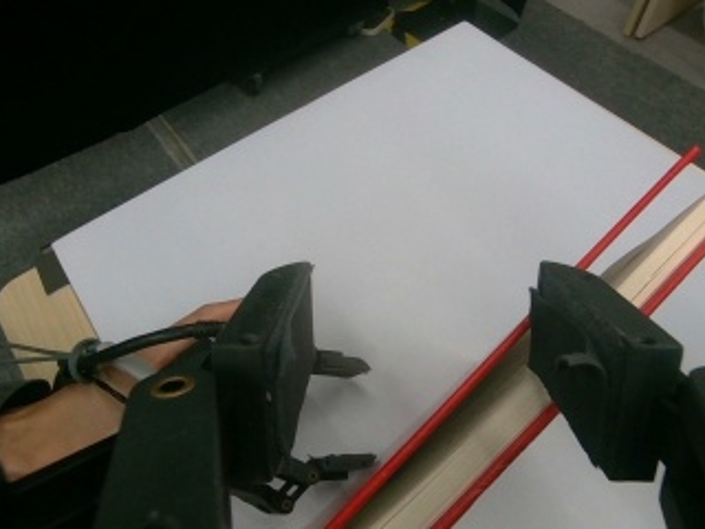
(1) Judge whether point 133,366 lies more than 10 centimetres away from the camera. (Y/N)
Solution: Y
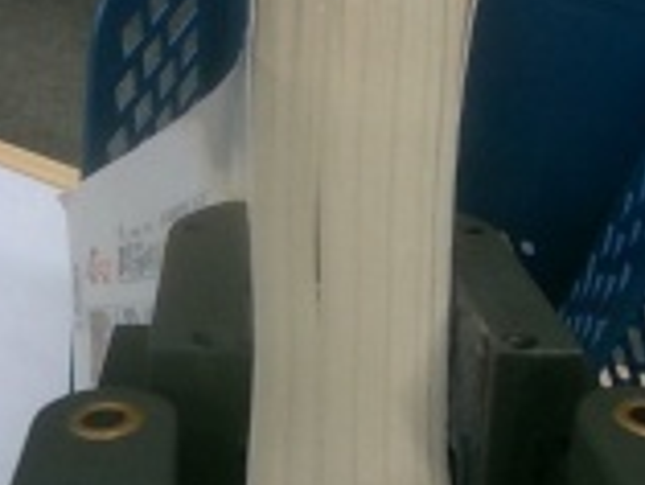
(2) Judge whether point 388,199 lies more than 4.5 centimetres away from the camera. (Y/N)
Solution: Y
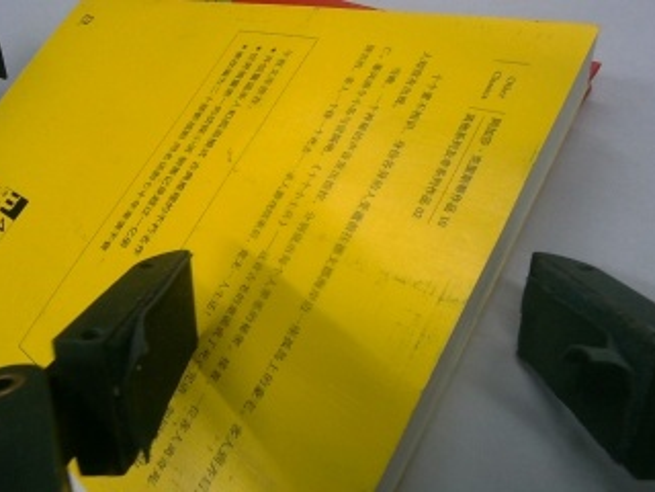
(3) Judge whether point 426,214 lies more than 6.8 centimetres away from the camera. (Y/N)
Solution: Y
